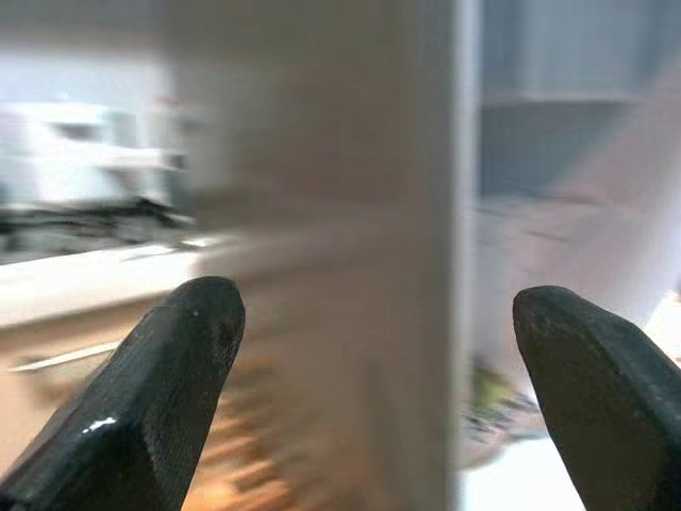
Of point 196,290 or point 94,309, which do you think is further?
point 94,309

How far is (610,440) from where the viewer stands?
67 mm

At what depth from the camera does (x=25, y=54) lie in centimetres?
83.1

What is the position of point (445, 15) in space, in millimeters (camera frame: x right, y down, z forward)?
(32, -75, 134)

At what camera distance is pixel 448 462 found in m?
0.189

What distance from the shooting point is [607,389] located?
66 mm

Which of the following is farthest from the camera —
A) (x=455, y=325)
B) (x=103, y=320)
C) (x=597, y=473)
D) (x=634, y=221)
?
(x=103, y=320)

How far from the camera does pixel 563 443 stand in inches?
3.21

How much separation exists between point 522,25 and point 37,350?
565 millimetres

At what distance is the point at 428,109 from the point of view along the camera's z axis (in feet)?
0.480

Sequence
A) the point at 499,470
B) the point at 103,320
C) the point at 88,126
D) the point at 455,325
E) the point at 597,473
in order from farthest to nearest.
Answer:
the point at 88,126, the point at 103,320, the point at 499,470, the point at 455,325, the point at 597,473

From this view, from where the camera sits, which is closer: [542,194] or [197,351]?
[197,351]

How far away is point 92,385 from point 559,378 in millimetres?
78

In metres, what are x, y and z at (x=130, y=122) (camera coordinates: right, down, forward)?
(-0.404, -0.253, 0.818)

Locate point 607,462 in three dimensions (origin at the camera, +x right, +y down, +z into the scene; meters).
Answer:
(0.042, 0.033, 0.068)

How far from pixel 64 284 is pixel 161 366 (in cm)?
50.4

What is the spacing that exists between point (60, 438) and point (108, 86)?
1007mm

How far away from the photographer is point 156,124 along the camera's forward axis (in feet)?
3.031

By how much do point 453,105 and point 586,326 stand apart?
0.305 feet

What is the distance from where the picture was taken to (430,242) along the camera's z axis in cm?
16.0

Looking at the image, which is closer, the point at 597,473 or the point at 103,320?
the point at 597,473

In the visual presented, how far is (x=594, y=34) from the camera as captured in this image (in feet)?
1.065

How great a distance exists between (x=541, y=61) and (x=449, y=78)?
0.209 meters
